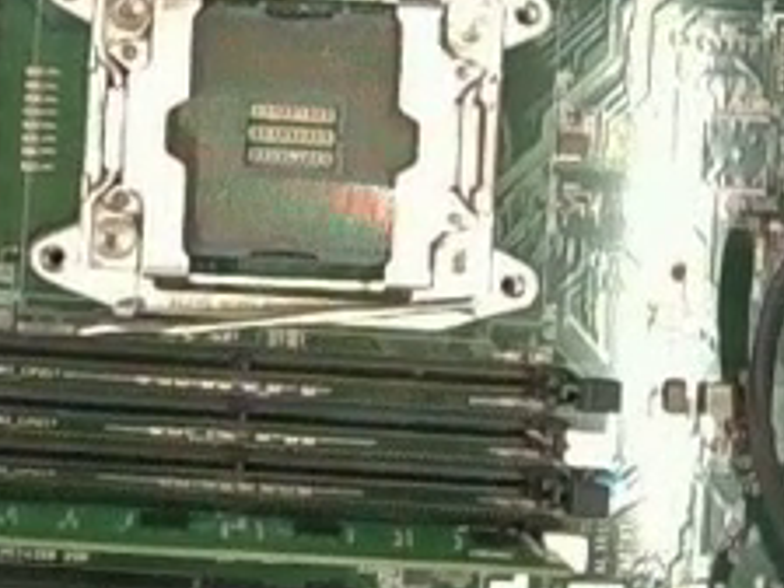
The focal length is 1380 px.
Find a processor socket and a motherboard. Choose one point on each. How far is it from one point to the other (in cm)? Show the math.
Processor socket: at (292, 103), depth ≈ 28.3 cm
Motherboard: at (152, 138), depth ≈ 28.0 cm
Offset in the image plane ≈ 2.9 cm
Depth offset = 28.3 − 28.0 = 0.3 cm
Distance = √(offset in the image plane² + depth offset²) = √(2.9² + 0.3²) = 2.9 cm
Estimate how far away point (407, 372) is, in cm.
28.1
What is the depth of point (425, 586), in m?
0.283
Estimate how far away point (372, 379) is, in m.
0.281
